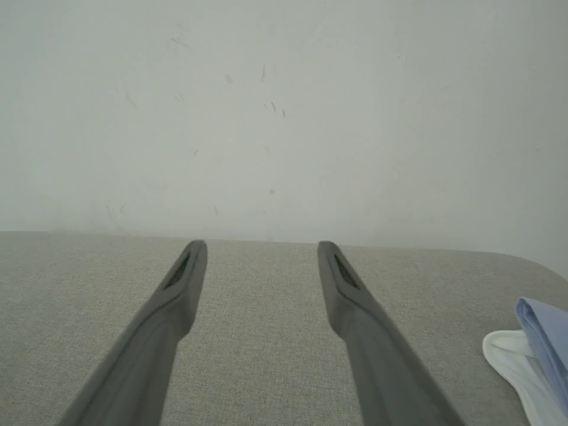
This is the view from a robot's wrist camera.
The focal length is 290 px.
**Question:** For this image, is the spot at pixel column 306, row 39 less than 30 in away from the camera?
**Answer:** Yep.

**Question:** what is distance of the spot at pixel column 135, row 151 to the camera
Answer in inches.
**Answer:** 22.9 in.

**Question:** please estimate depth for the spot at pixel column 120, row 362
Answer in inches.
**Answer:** 2.3 in.

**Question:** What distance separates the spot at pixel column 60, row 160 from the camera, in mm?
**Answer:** 618 mm.

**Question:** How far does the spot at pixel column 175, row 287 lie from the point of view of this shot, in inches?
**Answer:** 3.1 in.

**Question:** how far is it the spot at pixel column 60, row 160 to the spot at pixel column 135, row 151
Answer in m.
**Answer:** 0.204 m.

